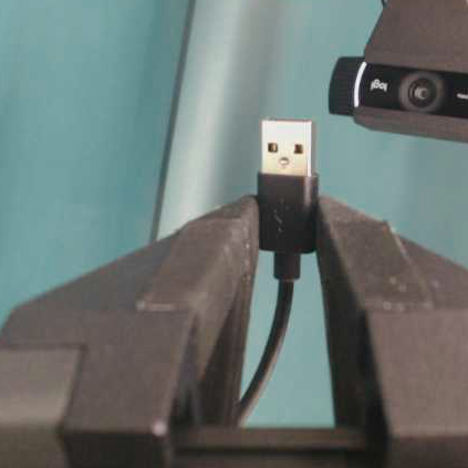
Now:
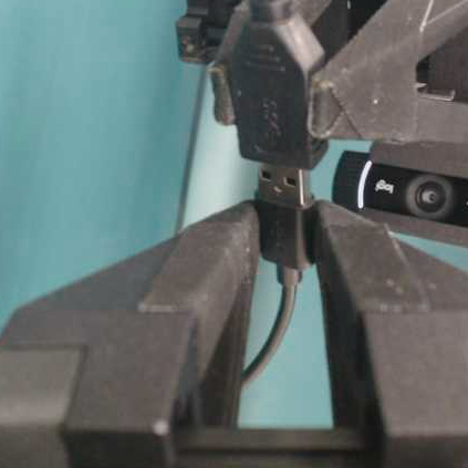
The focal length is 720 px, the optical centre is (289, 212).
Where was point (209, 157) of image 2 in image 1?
[196, 80]
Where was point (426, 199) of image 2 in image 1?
[418, 96]
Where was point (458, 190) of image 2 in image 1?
[448, 84]
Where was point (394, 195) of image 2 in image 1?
[388, 92]
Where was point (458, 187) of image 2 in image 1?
[448, 81]
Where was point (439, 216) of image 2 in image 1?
[431, 109]
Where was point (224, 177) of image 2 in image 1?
[211, 100]
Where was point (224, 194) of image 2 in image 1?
[212, 117]
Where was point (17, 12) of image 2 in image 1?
out of view
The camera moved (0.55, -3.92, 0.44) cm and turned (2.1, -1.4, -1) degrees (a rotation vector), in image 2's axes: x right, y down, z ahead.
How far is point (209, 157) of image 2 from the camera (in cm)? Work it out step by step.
Same point in image 1: (196, 80)
Lens distortion: small
Without the rotation = (196, 80) rotated by (-2.1, 1.4, 1) degrees = (216, 106)
Parallax in y = 106 − 157 = -51 px
Pixels from centre = 106 − 212 = -106 px
Depth = (focal length × move down − pixels from centre × move ahead) / parallax = (720 × (-3.92) − (-106) × 0.44) / (-51) = (-2822.4 − (-46.64)) / (-51) = -2775.76 / (-51) = 54.4 cm
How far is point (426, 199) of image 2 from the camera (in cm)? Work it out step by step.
Same point in image 1: (418, 96)
Lens distortion: small
Without the rotation = (418, 96) rotated by (-2.1, 1.4, 1) degrees = (437, 125)
Parallax in y = 125 − 199 = -74 px
Pixels from centre = 125 − 212 = -87 px
Depth = (focal length × move down − pixels from centre × move ahead) / parallax = (720 × (-3.92) − (-87) × 0.44) / (-74) = (-2822.4 − (-38.28)) / (-74) = -2784.12 / (-74) = 37.6 cm
